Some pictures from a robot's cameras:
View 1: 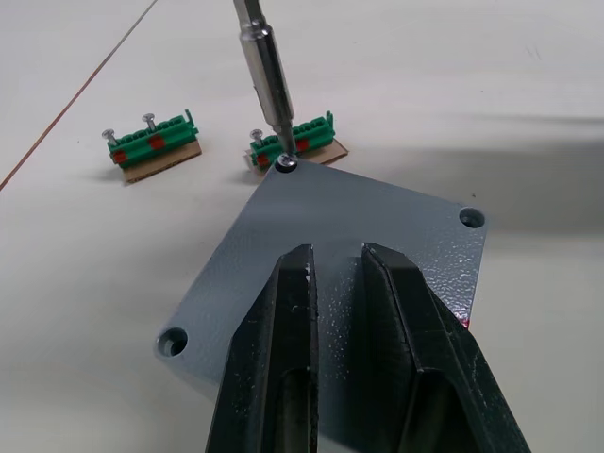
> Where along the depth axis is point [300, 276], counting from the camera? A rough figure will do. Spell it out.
eight centimetres
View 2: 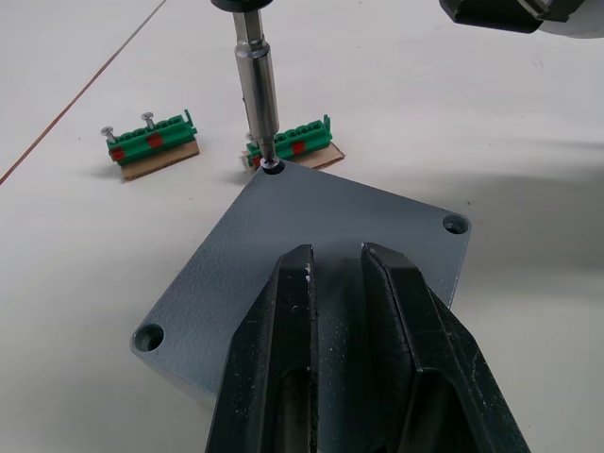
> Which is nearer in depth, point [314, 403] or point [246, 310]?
point [314, 403]
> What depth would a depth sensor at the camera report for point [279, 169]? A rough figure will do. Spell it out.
thirteen centimetres
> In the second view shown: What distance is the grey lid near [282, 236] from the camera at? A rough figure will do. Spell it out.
eleven centimetres
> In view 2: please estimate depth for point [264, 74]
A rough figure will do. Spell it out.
ten centimetres
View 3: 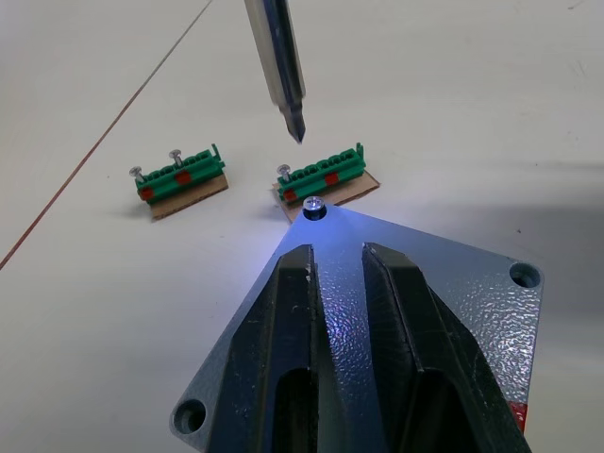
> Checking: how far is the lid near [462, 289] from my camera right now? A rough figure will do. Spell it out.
ten centimetres
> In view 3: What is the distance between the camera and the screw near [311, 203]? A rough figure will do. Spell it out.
twelve centimetres
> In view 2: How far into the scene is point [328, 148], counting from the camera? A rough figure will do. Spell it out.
twenty-two centimetres
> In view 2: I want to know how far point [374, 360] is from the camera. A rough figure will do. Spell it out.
eight centimetres
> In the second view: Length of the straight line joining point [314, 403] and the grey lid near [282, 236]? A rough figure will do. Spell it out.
six centimetres
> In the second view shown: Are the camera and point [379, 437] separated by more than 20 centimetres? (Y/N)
N
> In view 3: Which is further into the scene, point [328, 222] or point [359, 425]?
point [328, 222]
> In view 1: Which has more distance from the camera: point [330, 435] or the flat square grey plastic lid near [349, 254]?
the flat square grey plastic lid near [349, 254]
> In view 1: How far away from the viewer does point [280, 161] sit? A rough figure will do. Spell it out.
twelve centimetres
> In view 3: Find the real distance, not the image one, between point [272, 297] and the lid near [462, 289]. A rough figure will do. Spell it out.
five centimetres
